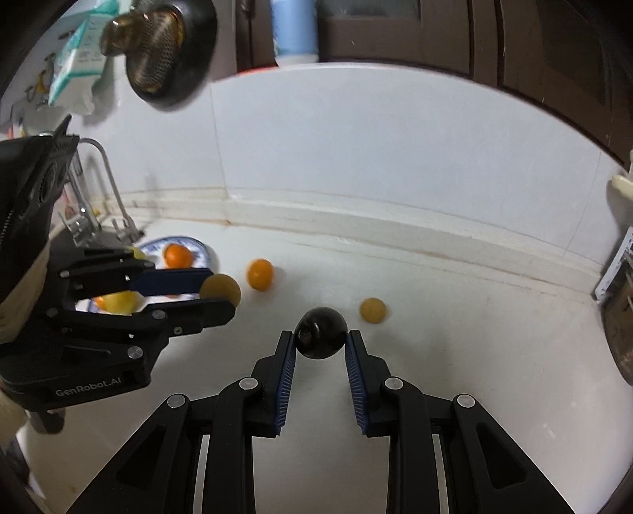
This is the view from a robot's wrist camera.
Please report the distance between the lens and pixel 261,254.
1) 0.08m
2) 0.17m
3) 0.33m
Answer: 3)
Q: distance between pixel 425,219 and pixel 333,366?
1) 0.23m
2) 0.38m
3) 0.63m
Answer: 1)
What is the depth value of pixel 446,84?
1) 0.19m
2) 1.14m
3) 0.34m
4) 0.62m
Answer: 1)
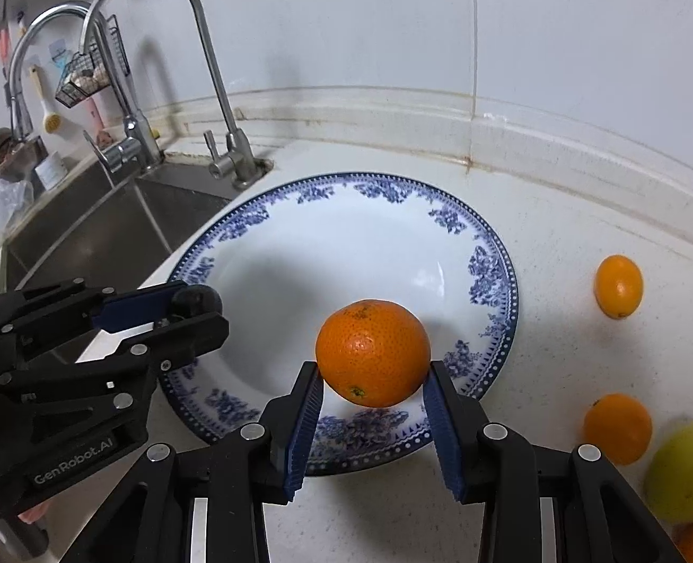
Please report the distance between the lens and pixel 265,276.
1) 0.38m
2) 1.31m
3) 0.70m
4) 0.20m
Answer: 4)
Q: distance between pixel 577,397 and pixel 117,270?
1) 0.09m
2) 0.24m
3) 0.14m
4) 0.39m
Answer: 4)
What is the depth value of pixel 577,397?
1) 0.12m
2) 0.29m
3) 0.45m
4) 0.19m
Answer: 1)
